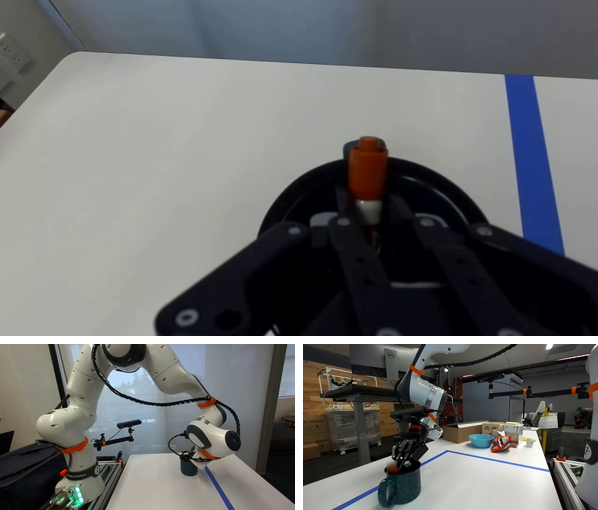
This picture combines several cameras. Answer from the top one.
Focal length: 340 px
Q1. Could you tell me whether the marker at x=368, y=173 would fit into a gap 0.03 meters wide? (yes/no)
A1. Yes.

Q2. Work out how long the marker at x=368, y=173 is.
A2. Approximately 0.04 meters.

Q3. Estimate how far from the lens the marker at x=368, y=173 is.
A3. Approximately 0.15 meters.

